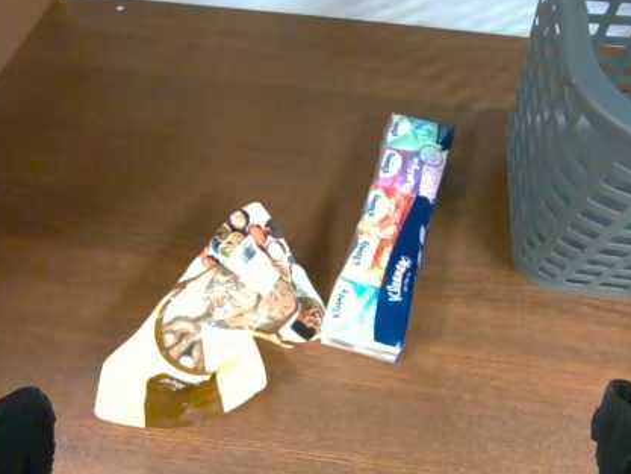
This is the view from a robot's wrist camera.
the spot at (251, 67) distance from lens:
675mm.
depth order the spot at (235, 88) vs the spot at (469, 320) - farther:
The spot at (235, 88).
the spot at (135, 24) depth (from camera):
728mm.
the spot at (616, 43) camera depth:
477mm.
